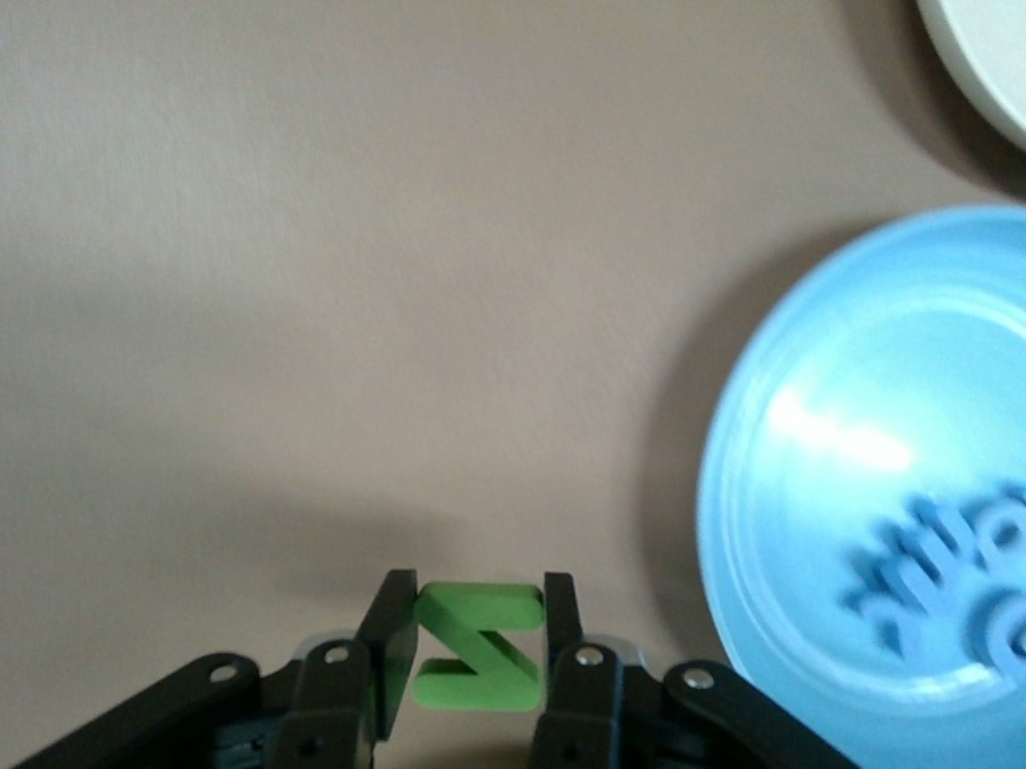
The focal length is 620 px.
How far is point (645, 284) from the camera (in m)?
0.211
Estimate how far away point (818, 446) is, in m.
0.215
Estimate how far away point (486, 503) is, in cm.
20.8
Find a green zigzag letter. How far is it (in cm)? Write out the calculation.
Position in the image: (465, 616)
Edges: (476, 708), (479, 583)
Span in the image = √((479 − 476)² + (708 − 583)²) = 125 px
Real span ≈ 3.0 cm
Depth = focal length × real span ÷ span in the image = 620 × 3.0 ÷ 125 = 14.9 cm
